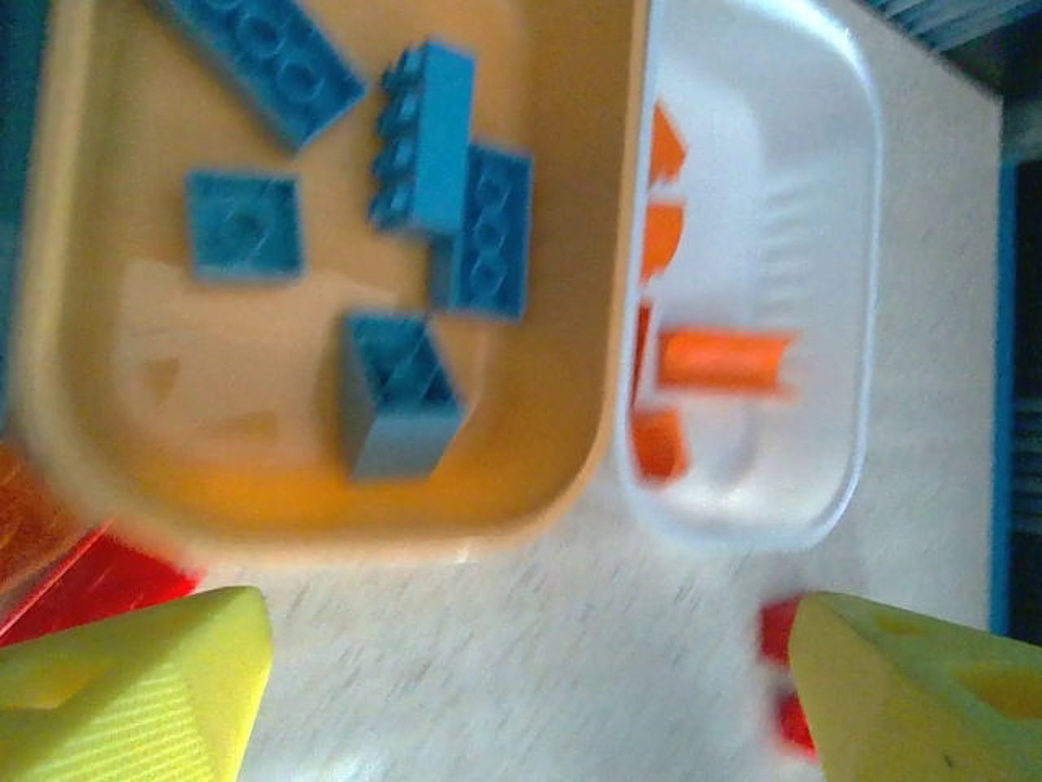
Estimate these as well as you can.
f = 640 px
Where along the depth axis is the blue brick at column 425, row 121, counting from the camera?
21.1 centimeters
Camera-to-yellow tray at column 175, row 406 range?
19.8 centimeters
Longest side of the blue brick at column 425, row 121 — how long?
6.4 centimeters
